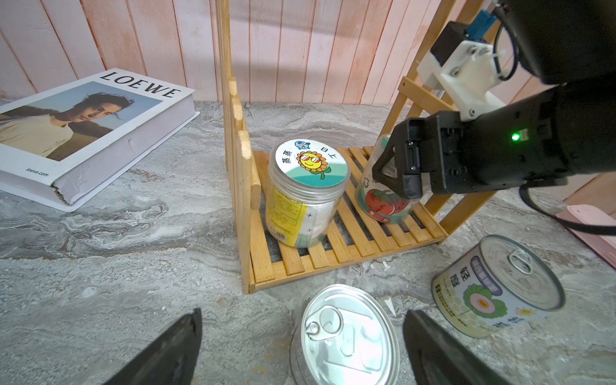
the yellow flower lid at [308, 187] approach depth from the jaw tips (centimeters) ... 11.2
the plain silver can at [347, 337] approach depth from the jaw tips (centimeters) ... 3.6
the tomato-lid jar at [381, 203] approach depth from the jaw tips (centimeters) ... 18.4
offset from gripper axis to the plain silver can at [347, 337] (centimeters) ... 3.3 to the right / 7.1 down
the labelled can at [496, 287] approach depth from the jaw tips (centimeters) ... 7.8
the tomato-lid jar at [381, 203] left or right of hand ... right
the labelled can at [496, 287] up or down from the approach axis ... down
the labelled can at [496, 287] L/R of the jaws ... right
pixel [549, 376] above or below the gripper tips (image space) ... below
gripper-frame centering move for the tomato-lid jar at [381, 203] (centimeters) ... 10.2 to the right / 4.5 down
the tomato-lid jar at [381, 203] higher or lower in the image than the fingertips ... higher
